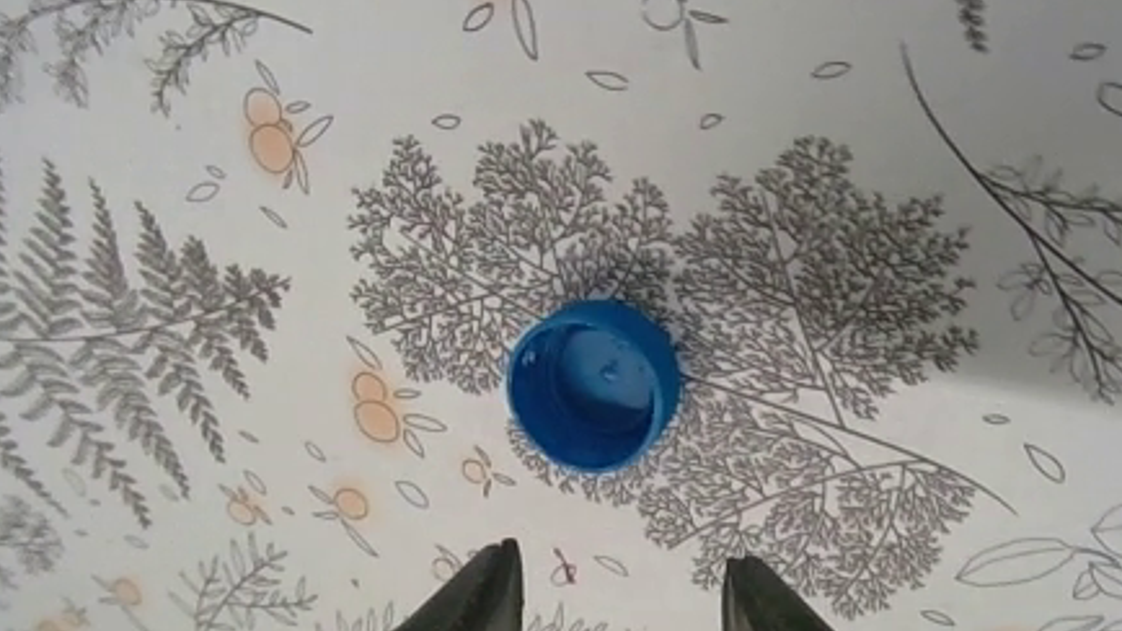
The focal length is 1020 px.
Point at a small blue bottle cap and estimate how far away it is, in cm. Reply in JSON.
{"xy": [595, 368], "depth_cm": 19.5}
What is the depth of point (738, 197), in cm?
17.5
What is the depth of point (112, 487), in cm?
26.2
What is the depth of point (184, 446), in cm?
24.6
